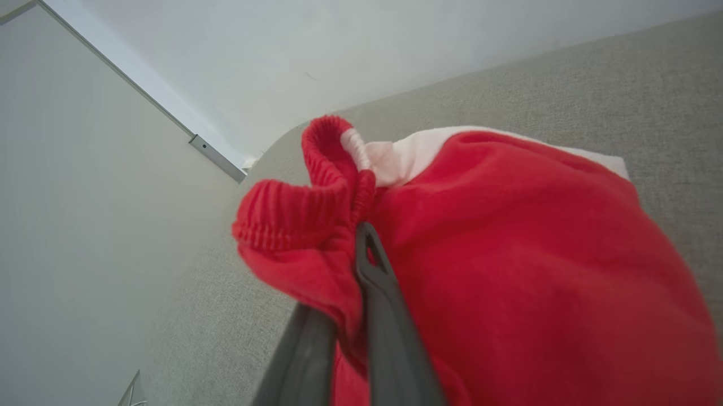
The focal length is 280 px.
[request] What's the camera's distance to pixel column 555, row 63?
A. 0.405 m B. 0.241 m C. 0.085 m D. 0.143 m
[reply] B
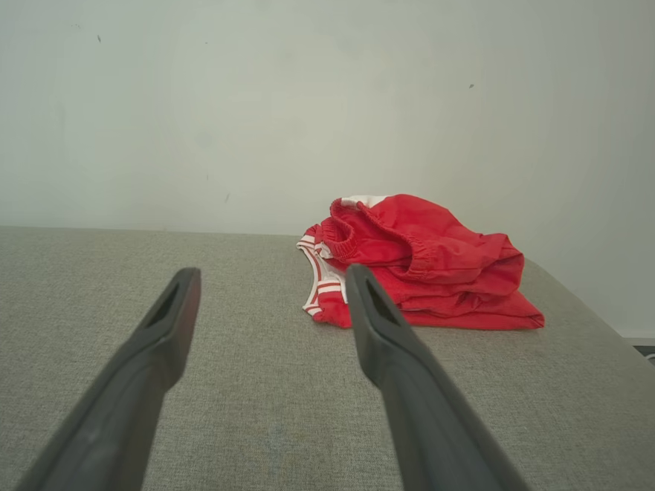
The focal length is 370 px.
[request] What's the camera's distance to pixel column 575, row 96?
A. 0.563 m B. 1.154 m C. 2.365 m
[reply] A
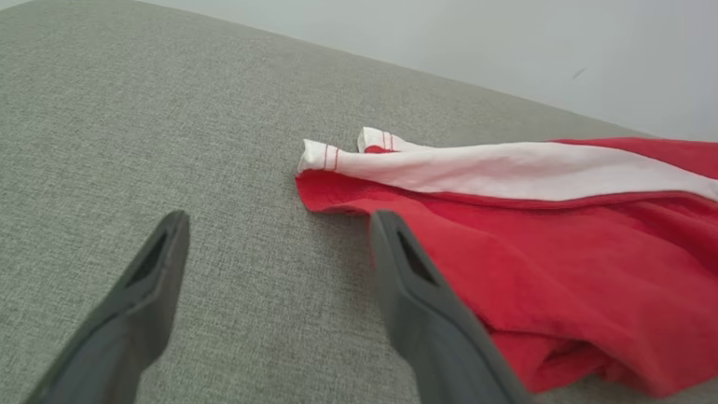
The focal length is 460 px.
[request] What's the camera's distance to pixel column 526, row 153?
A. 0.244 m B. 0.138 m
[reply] A
